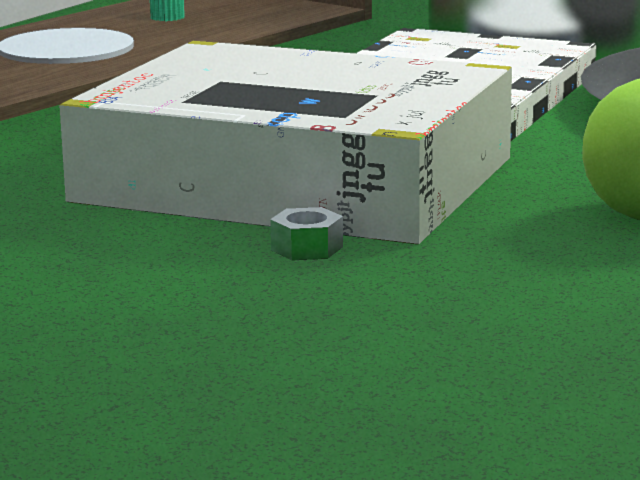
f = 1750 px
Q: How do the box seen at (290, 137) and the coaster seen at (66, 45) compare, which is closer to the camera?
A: box
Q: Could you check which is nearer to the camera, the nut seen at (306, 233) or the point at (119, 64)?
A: nut seen at (306, 233)
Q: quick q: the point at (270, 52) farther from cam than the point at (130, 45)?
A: no
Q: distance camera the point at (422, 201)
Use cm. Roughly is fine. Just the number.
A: 90
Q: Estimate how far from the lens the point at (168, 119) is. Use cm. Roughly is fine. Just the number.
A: 93
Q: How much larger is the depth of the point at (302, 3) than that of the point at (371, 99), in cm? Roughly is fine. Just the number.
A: 48
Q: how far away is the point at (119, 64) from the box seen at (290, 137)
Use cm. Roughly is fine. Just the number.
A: 37
